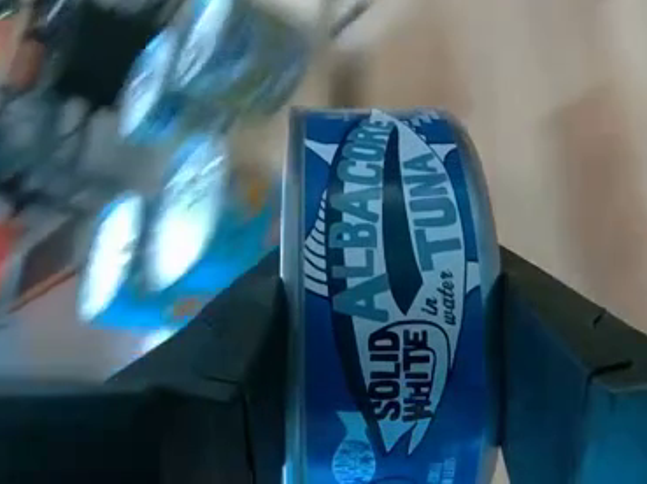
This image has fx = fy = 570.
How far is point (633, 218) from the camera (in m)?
0.24
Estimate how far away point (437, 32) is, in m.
0.39
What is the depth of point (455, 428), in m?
0.08
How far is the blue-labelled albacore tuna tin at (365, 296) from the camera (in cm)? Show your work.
True size ≈ 2.9 cm
Opposite edges: (290, 296), (490, 296)
Apparent size = 490 - 290 = 200 px
Depth = focal length × true size / apparent size = 570 × 2.9 / 200 = 8.3 cm
